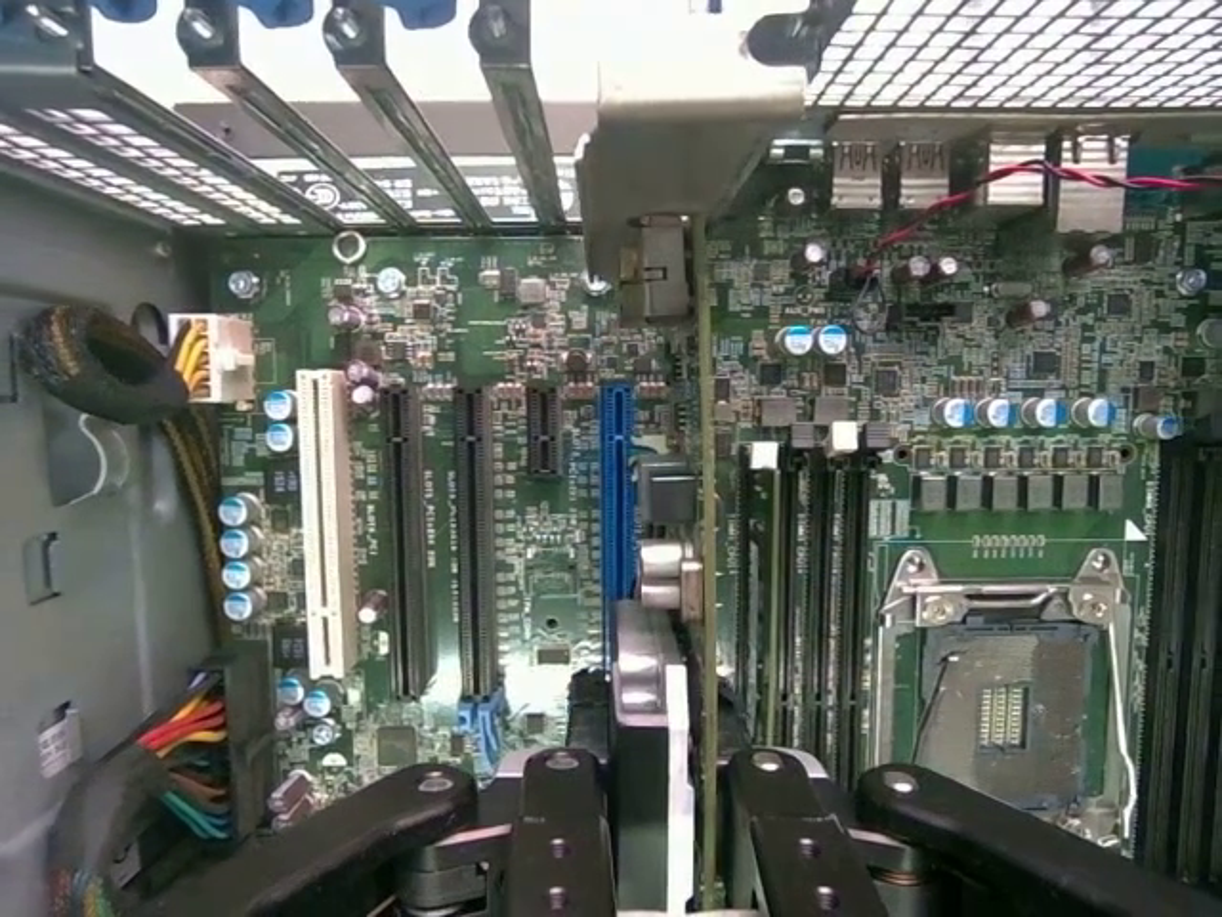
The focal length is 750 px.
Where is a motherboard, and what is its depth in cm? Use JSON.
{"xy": [944, 411], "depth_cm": 20.8}
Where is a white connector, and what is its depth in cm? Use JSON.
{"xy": [329, 539], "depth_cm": 20.5}
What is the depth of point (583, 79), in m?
0.11
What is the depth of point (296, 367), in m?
0.21
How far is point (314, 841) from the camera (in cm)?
8.5
